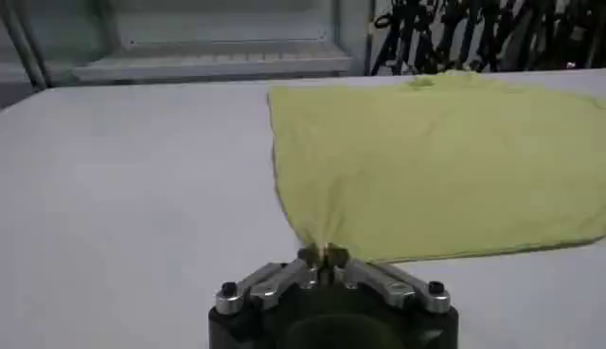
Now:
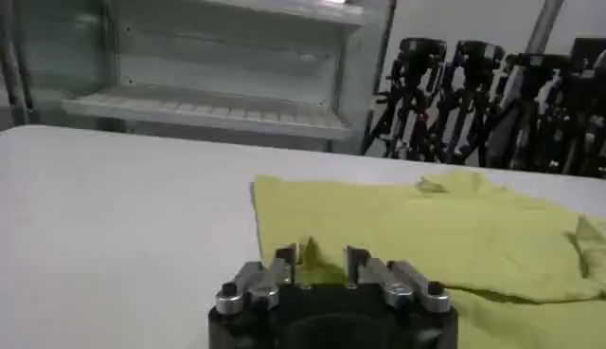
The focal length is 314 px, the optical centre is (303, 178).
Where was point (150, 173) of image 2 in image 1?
[166, 113]
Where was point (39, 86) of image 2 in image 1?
[50, 59]
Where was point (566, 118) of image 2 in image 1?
[589, 12]
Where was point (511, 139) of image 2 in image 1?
[525, 46]
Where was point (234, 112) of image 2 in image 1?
[236, 57]
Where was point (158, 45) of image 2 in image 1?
[151, 0]
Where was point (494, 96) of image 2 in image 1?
[506, 1]
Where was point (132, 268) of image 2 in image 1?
[166, 178]
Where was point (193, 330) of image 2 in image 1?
[220, 210]
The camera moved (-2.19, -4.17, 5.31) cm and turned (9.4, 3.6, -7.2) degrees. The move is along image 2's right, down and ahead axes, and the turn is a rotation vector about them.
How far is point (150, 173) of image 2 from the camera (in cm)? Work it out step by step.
Match in image 1: (166, 113)
Lens distortion: small
Corrected for the turn = (166, 113) rotated by (-9.4, -3.6, 7.2) degrees = (152, 146)
Shift in y = 146 - 173 = -27 px
Pixels from centre = 146 - 178 = -32 px
Depth = (focal length * move down - pixels from centre * move ahead) / shift = (314 * (-4.17) - (-32) * 5.31) / (-27) = (-1309.38 - (-169.92)) / (-27) = -1139.46 / (-27) = 42.2 cm
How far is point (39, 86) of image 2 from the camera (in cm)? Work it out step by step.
Match in image 1: (50, 59)
Lens distortion: small
Corrected for the turn = (50, 59) rotated by (-9.4, -3.6, 7.2) degrees = (45, 79)
Shift in y = 79 - 86 = -7 px, too small to triangulate
Depth ≈ 84.6 cm
